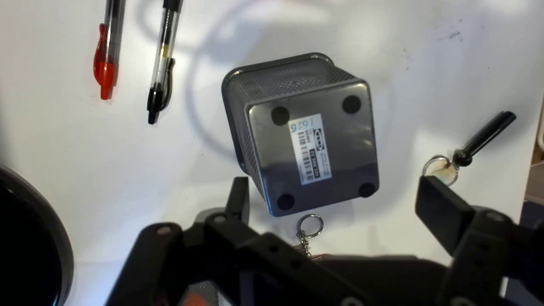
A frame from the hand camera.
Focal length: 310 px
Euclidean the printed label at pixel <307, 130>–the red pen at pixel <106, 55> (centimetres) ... 16.8
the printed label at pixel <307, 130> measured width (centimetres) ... 1.8
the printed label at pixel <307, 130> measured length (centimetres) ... 3.7
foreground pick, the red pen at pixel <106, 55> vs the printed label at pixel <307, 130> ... printed label
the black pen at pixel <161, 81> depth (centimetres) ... 24.7
